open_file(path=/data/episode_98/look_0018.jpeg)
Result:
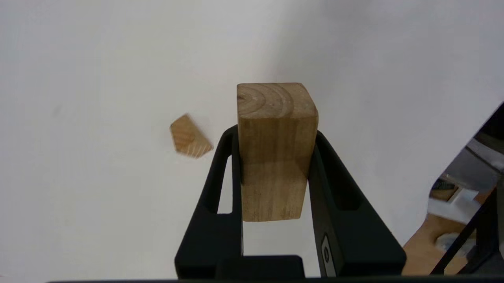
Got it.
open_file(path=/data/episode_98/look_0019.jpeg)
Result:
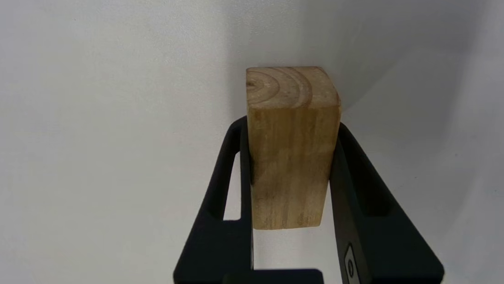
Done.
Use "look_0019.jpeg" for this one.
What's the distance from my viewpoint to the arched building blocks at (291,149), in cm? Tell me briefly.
It's roughly 9.6 centimetres from the lens.
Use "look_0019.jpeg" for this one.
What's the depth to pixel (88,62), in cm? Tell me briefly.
Its depth is about 13.2 centimetres.
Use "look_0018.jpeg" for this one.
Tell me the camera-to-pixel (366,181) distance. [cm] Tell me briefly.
Looks like 28.4 centimetres.
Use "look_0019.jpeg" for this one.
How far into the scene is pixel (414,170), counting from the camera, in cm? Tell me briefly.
Estimated at 12.9 centimetres.
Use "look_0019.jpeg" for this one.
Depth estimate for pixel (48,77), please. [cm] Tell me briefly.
It's roughly 14.1 centimetres from the lens.
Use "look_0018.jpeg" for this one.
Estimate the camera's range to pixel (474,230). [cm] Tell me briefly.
About 30.5 centimetres from the camera.
